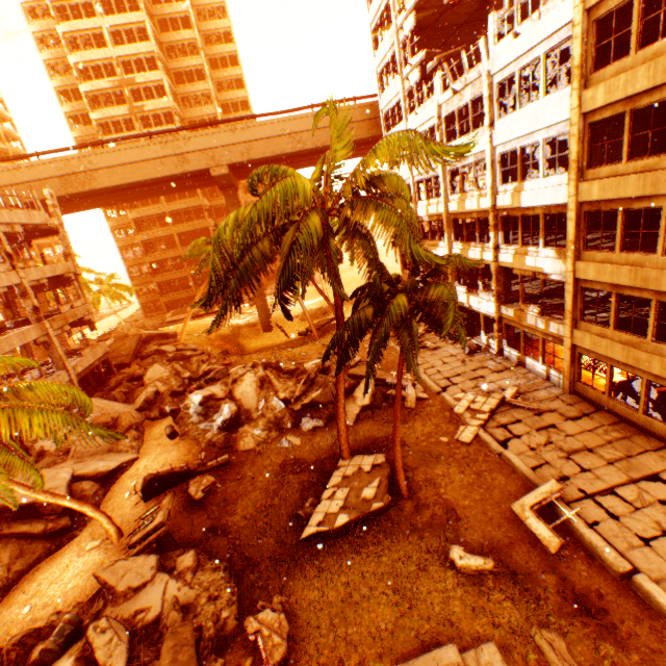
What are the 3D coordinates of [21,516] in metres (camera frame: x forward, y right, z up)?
(12.90, -12.07, -7.11)

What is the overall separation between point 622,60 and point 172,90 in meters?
51.7

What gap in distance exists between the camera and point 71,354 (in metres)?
23.7

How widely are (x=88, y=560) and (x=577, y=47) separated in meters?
24.8

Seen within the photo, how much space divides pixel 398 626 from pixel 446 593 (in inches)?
57.3

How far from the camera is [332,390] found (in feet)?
57.7

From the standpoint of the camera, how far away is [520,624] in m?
7.54

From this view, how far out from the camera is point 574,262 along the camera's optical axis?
13719 millimetres

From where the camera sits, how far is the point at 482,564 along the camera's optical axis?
9.01 metres

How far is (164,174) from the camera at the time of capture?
30.1 meters

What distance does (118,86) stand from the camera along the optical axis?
1624 inches

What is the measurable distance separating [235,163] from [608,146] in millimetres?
27867

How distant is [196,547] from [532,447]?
13237mm

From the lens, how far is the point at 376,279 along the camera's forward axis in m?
9.15

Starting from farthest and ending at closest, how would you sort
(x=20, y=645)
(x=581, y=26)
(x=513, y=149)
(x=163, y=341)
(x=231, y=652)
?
1. (x=163, y=341)
2. (x=513, y=149)
3. (x=581, y=26)
4. (x=20, y=645)
5. (x=231, y=652)

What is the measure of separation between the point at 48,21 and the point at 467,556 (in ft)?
226

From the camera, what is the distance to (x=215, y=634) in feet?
28.8

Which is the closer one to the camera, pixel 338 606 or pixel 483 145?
pixel 338 606

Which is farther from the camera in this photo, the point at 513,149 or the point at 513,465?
the point at 513,149

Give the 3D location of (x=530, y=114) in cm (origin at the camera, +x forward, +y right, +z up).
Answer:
(1409, 834, 922)

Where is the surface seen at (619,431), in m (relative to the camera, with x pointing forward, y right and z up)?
(13.09, 11.27, -3.87)

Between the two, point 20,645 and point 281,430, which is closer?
point 20,645

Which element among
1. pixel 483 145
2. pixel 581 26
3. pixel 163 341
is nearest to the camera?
pixel 581 26
